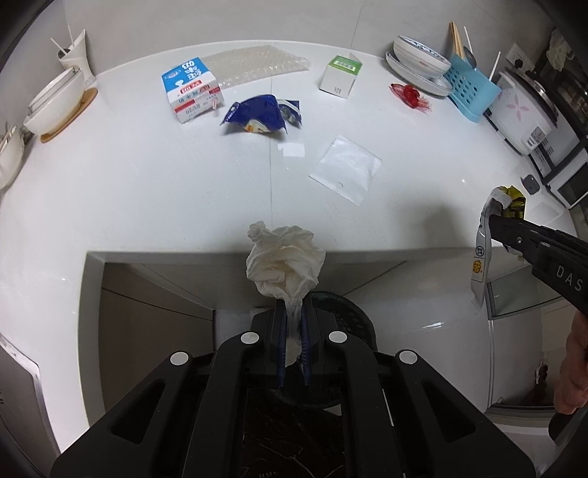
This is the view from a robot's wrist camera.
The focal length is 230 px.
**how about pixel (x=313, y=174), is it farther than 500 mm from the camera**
no

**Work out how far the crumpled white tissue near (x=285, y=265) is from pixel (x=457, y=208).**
roughly 265 mm

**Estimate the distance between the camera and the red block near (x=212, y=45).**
no red block in this image

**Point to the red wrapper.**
(x=412, y=96)

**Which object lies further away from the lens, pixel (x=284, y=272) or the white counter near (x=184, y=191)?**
the white counter near (x=184, y=191)

